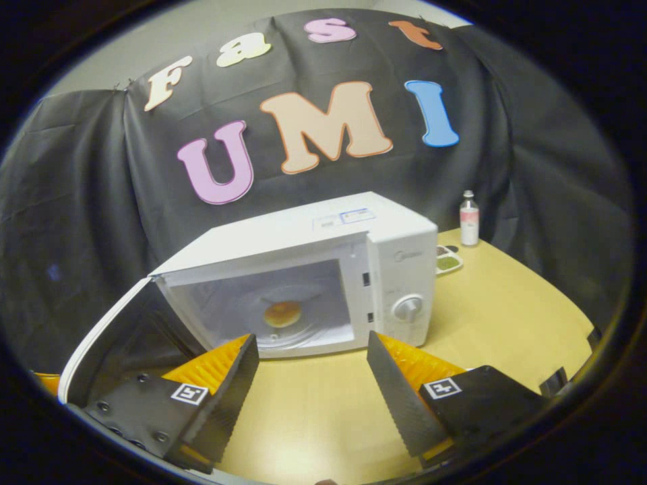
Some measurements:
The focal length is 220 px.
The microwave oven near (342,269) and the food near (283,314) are 22.1 centimetres apart.
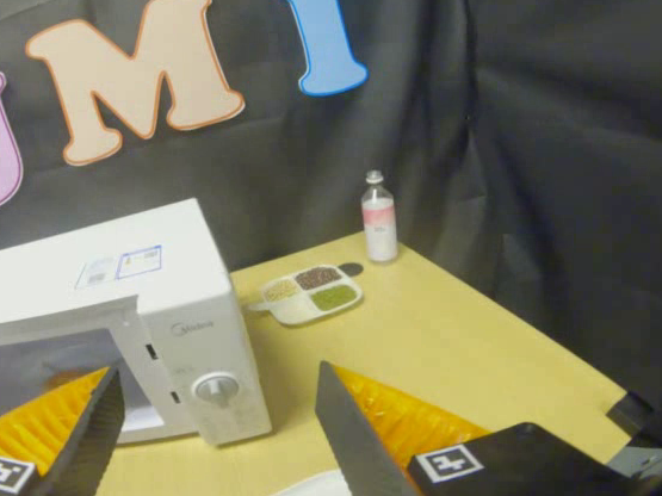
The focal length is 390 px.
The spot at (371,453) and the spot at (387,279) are 60.9 centimetres apart.
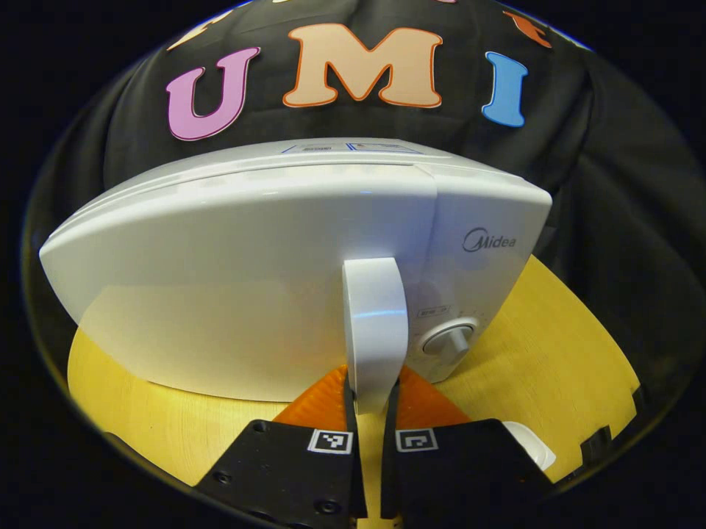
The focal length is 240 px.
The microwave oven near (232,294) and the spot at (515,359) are 31.8 centimetres apart.
